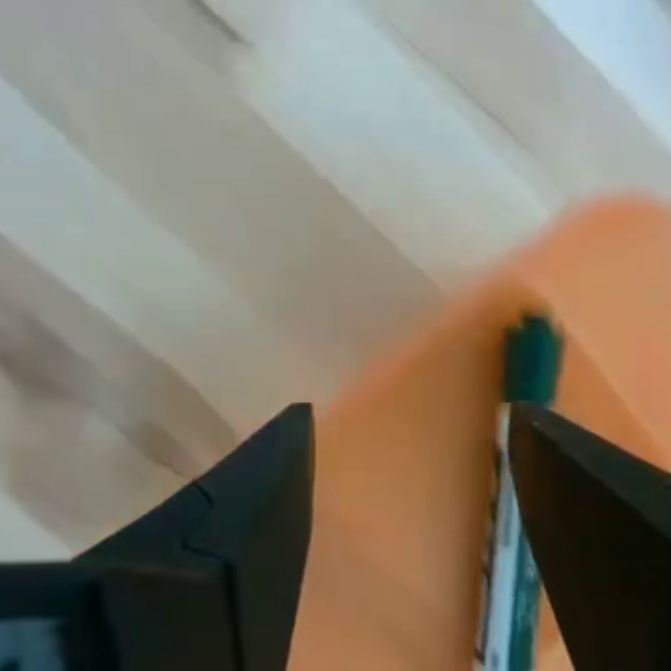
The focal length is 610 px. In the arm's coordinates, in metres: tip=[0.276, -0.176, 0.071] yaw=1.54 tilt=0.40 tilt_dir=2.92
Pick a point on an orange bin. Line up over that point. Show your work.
Orange bin: at (649, 355)
Going straight down, the gripper lands at: (379, 402)
Error right in the picture ≈ 0.089 m
Error up in the picture ≈ 0.015 m
Picture right, in the arm's axes = (cos(yaw), sin(yaw)) = (cos(1.54), sin(1.54)) = (0.031, 1.000)
Picture up, in the arm's axes = (-sin(yaw), cos(yaw)) = (-1.000, 0.031)
Move = error right × picture right + error up × picture up = 0.089 × (0.031, 1.000) + 0.015 × (-1.000, 0.031) = (-0.012, 0.089) m
Goal = tip + move = (0.276, -0.176) + (-0.012, 0.089) = (0.264, -0.087) m
Distance to move = √((-0.012)² + 0.089²) = 0.090 m
Lined up before moving (within 0.02 m)? 0.090 ≥ 0.02, so no
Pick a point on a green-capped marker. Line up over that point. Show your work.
Green-capped marker: at (532, 358)
Going straight down, the gripper lands at: (379, 402)
Error right in the picture ≈ 0.046 m
Error up in the picture ≈ 0.013 m
Picture right, in the arm's axes = (cos(yaw), sin(yaw)) = (cos(1.54), sin(1.54)) = (0.031, 1.000)
Picture up, in the arm's axes = (-sin(yaw), cos(yaw)) = (-1.000, 0.031)
Move = error right × picture right + error up × picture up = 0.046 × (0.031, 1.000) + 0.013 × (-1.000, 0.031) = (-0.012, 0.046) m
Goal = tip + move = (0.276, -0.176) + (-0.012, 0.046) = (0.264, -0.130) m
Distance to move = √((-0.012)² + 0.046²) = 0.048 m
Lined up before moving (within 0.02 m)? 0.048 ≥ 0.02, so no
